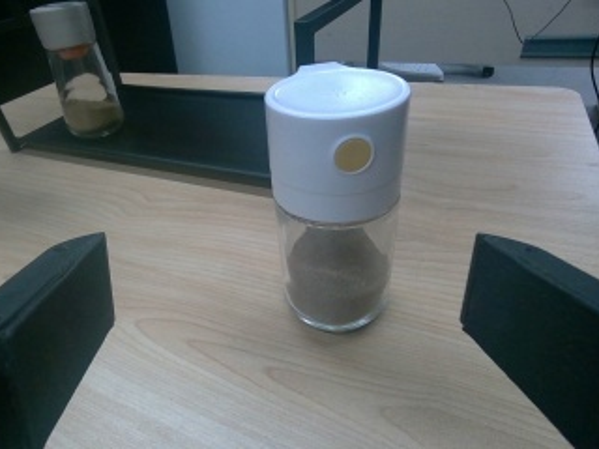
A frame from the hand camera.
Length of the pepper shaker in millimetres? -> About 151 mm.
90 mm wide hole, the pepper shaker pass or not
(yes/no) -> Yes
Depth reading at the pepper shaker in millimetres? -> Maybe 189 mm.
